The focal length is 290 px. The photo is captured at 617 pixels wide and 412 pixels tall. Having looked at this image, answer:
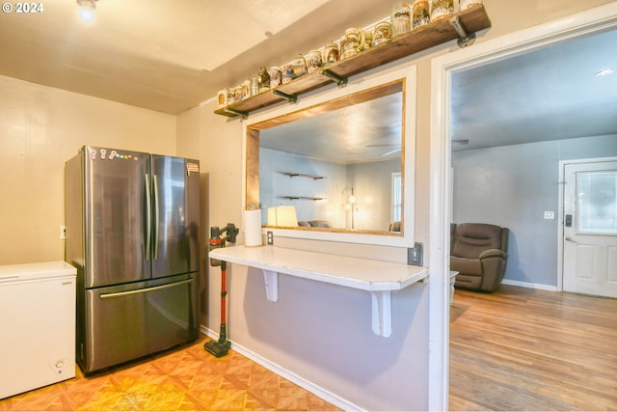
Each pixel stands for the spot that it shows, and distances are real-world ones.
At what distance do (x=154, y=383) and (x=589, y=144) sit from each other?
6410 millimetres

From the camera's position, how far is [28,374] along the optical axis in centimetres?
200

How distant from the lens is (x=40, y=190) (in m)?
2.61

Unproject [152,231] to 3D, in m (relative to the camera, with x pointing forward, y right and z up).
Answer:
(2.41, -1.29, -0.21)

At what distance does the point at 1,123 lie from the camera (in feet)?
7.92

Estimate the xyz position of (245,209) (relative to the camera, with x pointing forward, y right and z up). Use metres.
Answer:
(2.53, -0.55, -0.03)

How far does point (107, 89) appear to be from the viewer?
2.69m

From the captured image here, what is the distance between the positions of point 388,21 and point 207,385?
2597 millimetres

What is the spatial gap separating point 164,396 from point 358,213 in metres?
5.23

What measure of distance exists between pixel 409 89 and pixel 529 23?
0.54 m

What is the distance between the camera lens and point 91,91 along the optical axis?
108 inches

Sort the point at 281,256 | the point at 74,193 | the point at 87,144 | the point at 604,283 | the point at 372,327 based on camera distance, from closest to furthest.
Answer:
1. the point at 372,327
2. the point at 281,256
3. the point at 74,193
4. the point at 87,144
5. the point at 604,283

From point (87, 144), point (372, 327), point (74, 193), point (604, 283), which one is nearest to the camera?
point (372, 327)

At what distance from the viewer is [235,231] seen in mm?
2623

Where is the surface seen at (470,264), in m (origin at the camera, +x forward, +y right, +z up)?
(4.66, 2.60, -0.94)

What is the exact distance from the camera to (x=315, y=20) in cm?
166

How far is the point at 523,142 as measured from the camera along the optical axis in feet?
16.2

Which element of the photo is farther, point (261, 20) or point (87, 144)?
point (87, 144)

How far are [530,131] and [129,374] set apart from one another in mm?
5565

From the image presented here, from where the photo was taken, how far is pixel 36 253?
258 cm

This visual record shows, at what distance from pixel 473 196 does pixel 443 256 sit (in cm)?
474

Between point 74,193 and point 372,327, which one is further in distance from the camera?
point 74,193
